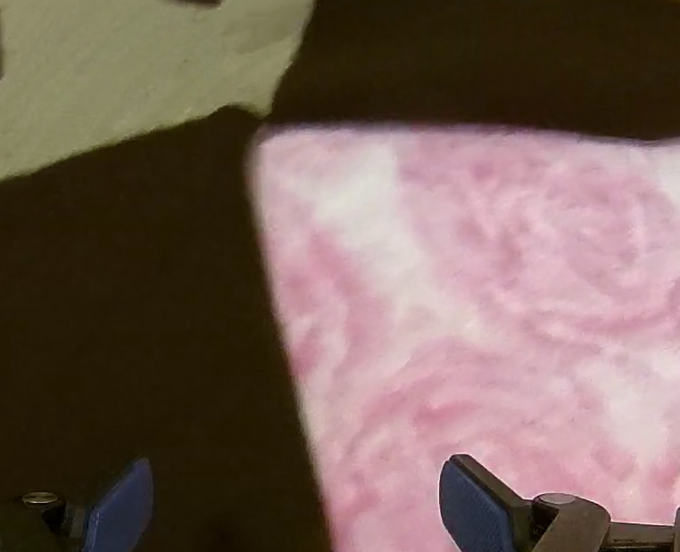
the surface at [56, 290] camera depth (centimeters):
25.0
point-to-point distance the surface at [56, 290]–the surface at [358, 447] (centimeters):
13.6
camera-nearest of the surface at [580, 122] and the surface at [2, 321]:
surface at [2, 321]
